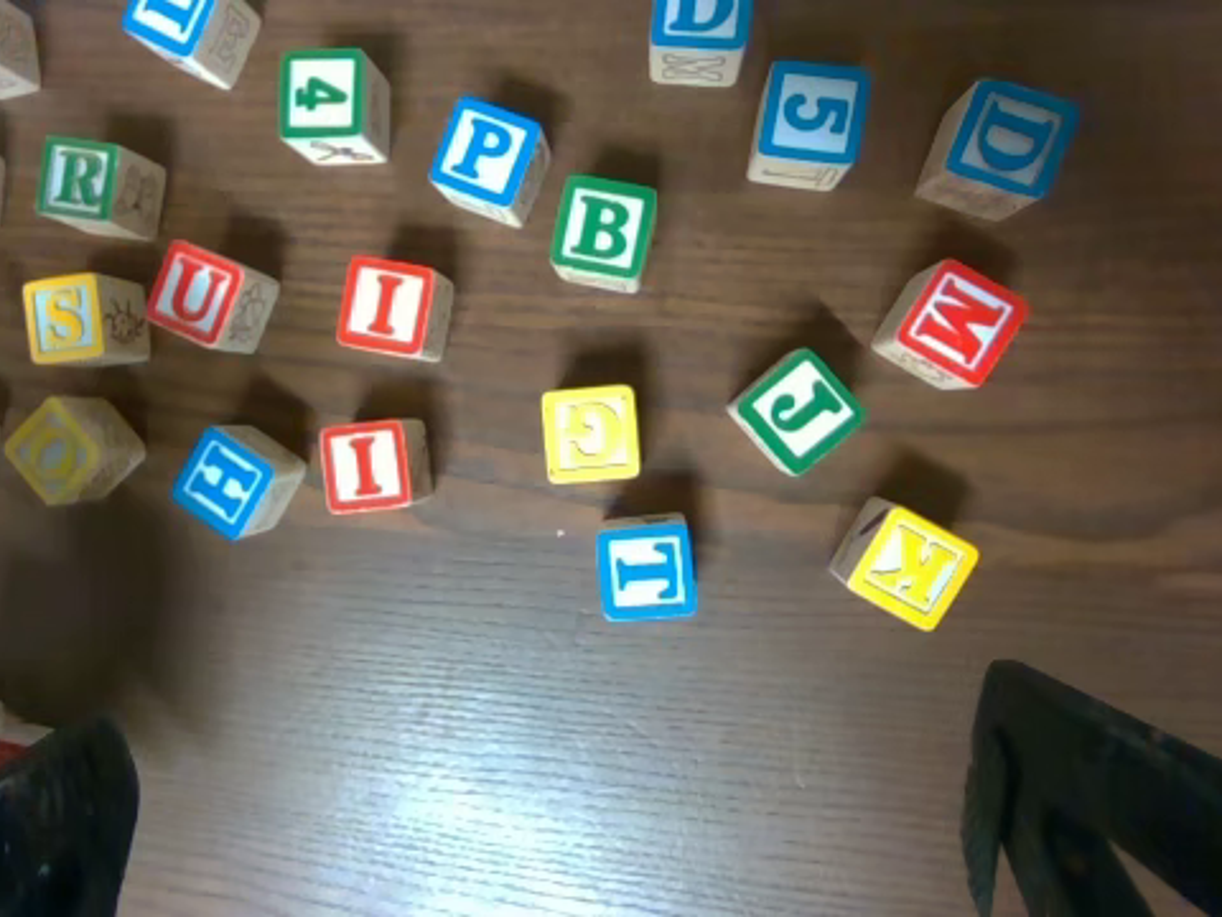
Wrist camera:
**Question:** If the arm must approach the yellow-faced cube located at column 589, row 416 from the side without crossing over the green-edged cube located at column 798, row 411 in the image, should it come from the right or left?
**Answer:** left

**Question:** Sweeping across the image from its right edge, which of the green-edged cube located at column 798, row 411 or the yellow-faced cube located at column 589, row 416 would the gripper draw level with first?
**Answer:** the green-edged cube

